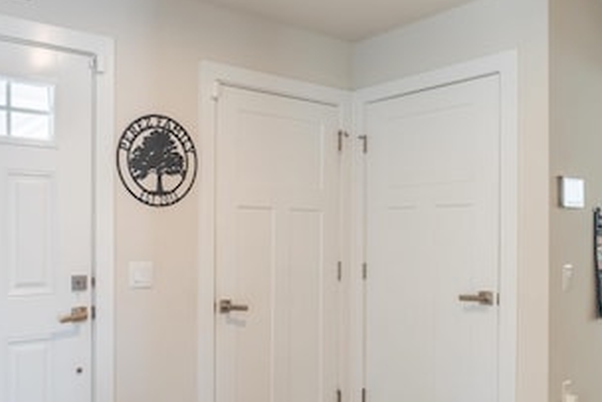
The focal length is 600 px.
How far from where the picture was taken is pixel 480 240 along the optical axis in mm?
3277

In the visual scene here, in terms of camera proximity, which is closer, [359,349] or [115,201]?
[115,201]

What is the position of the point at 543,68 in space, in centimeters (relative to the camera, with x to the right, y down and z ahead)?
(109, -60, 308)

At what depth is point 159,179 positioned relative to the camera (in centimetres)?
291

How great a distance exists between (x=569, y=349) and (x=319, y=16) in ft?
7.02

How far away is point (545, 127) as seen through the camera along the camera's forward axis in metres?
3.07

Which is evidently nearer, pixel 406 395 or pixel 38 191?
pixel 38 191

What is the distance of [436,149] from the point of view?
11.5 ft

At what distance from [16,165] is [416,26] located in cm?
234

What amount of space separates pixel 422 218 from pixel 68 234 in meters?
1.97

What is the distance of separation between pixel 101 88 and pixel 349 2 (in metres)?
1.39

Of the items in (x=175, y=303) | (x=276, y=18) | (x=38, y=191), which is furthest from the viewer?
(x=276, y=18)

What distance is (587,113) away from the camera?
3333 millimetres

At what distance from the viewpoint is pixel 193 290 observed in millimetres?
3016

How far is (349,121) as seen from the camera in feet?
12.8

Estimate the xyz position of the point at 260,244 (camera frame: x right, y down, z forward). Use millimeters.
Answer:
(-239, 249, 3357)

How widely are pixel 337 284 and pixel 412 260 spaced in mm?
482

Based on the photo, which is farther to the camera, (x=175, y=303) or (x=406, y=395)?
(x=406, y=395)

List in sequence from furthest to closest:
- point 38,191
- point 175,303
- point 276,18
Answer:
point 276,18
point 175,303
point 38,191

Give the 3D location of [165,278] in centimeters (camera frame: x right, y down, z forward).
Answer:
(-68, 39, 291)

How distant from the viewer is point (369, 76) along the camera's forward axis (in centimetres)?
385

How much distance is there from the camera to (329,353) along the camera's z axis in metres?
3.69

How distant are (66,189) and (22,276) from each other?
437mm
